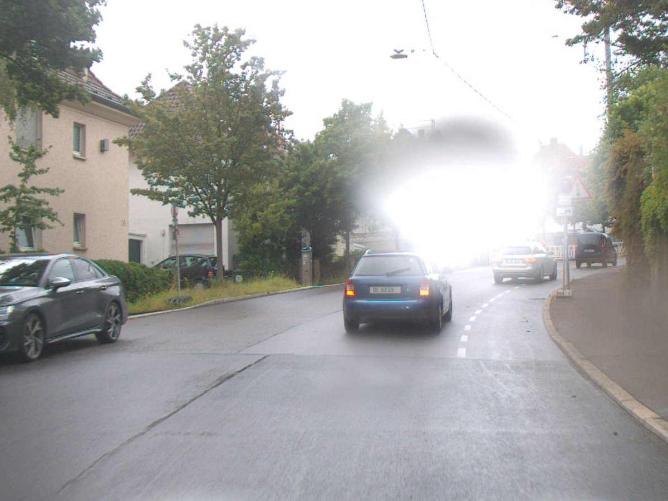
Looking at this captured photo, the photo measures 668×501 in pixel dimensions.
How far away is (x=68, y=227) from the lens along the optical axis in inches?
1183

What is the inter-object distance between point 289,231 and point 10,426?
33.6m

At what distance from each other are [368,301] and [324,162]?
79.1 feet

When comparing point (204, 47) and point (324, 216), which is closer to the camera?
point (204, 47)

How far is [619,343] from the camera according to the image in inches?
501

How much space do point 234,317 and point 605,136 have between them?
47.7 feet

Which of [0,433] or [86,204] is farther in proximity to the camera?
[86,204]

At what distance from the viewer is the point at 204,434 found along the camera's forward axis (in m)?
7.15

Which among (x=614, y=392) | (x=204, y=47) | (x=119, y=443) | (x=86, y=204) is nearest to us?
(x=119, y=443)

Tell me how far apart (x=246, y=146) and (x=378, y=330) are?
13.5 meters

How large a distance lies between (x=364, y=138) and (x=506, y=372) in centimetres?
2945

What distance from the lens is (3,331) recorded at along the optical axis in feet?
38.7

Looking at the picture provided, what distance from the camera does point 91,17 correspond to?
13.4m

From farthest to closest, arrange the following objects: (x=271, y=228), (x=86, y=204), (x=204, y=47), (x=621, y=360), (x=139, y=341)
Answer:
(x=271, y=228), (x=86, y=204), (x=204, y=47), (x=139, y=341), (x=621, y=360)

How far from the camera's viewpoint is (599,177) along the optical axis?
2811 centimetres

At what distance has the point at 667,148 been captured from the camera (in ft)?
42.8

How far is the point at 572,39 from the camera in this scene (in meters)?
21.4

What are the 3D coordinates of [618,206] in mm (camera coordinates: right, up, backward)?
(7843, 1142, -24469)

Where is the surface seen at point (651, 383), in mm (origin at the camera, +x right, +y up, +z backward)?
(3241, -1300, -9100)

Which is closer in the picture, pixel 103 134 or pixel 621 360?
pixel 621 360

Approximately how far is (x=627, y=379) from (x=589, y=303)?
39.5ft

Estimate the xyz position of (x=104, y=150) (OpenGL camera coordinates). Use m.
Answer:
(-8.15, 3.38, -32.25)

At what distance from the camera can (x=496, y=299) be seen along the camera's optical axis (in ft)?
78.9
